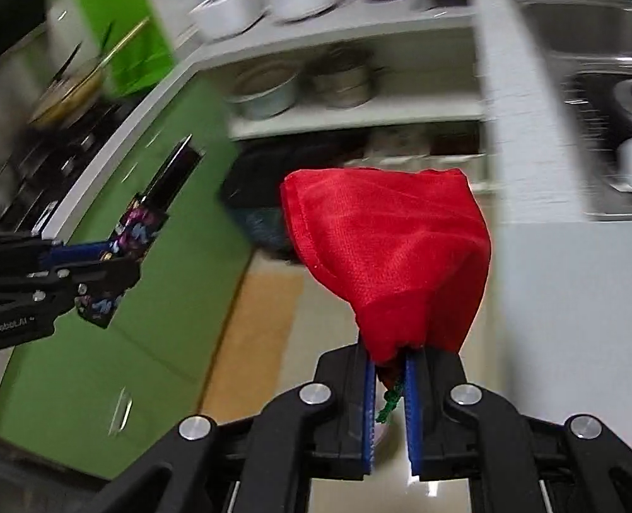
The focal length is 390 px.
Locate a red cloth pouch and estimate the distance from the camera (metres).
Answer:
[392, 251], 0.102 metres

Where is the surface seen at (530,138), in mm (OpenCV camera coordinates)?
(252, -139, 396)

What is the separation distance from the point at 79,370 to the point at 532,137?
3.450 feet

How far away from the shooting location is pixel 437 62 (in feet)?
4.080

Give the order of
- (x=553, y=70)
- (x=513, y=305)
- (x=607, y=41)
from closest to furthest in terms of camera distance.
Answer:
1. (x=513, y=305)
2. (x=553, y=70)
3. (x=607, y=41)

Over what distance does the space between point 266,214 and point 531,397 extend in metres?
1.114

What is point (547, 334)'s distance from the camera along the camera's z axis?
0.266m

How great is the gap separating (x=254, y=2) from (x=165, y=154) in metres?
0.614

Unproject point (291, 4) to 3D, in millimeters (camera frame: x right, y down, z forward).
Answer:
(-108, -769, 1017)

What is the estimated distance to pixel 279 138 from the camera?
1416 millimetres

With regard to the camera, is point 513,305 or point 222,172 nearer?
point 513,305

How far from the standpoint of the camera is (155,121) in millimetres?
1028

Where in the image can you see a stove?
(51, 144)

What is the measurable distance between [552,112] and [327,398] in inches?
19.71

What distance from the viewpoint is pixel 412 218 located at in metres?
0.112

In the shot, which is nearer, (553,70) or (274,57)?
(553,70)

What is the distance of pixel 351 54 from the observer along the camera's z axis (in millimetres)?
1256

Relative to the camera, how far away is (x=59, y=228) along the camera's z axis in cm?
76.2

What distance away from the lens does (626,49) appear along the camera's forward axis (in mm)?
627
